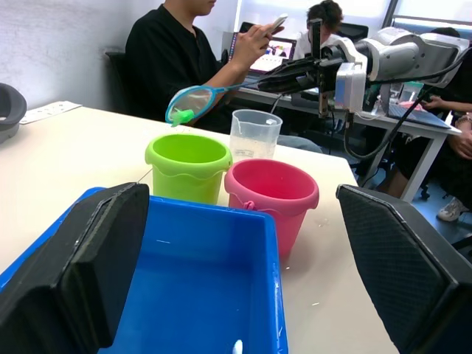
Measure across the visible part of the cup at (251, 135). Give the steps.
Real span ≈ 8.1 cm
Edge pixels: (230, 133), (277, 139)
Span in pixels = √((277 - 230)² + (139 - 133)²) = 47 px
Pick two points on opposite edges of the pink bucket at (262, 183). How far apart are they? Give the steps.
Real span ≈ 10.7 cm
Edge pixels: (240, 161), (301, 222)
Span in pixels = √((301 - 240)² + (222 - 161)²) = 86 px
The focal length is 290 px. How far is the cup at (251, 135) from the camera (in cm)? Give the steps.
Distance from the camera = focal length × real span / span in pixels = 290 × 8.1 / 47 = 50.0 cm
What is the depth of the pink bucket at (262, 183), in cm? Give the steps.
Distance from the camera = focal length × real span / span in pixels = 290 × 10.7 / 86 = 36.1 cm
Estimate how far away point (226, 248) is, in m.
0.300
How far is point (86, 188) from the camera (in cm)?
43.2
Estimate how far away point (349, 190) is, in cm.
9.4
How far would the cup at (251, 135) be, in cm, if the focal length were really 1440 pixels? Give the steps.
Distance from the camera = focal length × real span / span in pixels = 1440 × 8.1 / 47 = 248.2 cm
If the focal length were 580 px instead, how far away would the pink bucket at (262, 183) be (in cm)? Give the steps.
Distance from the camera = focal length × real span / span in pixels = 580 × 10.7 / 86 = 72.2 cm
